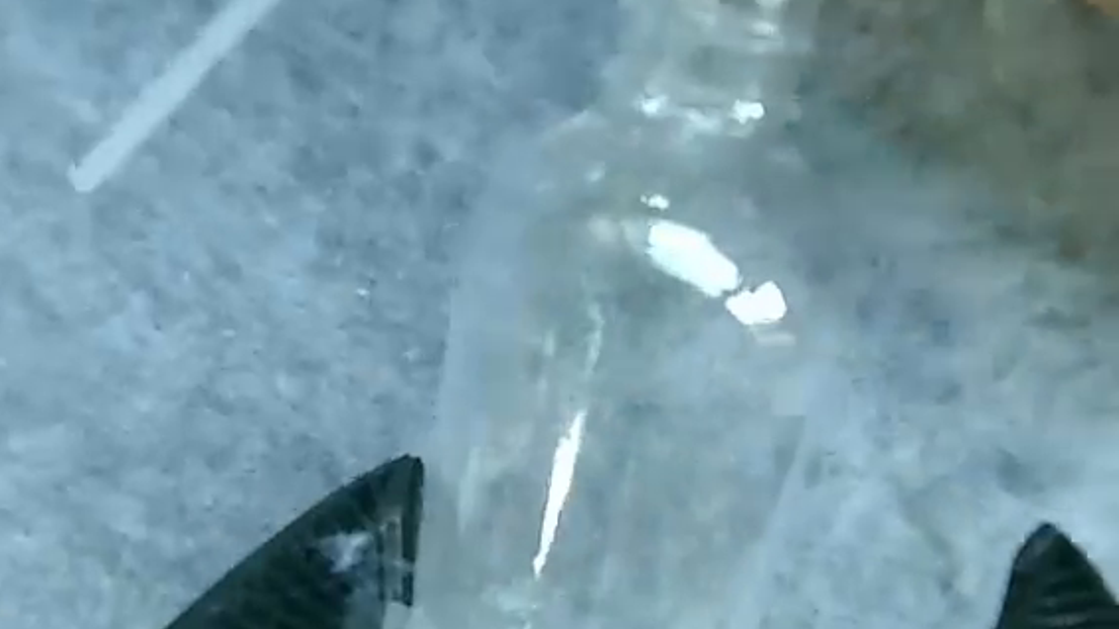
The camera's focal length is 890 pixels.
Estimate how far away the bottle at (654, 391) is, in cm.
12.2
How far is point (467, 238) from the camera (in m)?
0.116
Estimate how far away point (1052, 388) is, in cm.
11.9
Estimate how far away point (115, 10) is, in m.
0.109
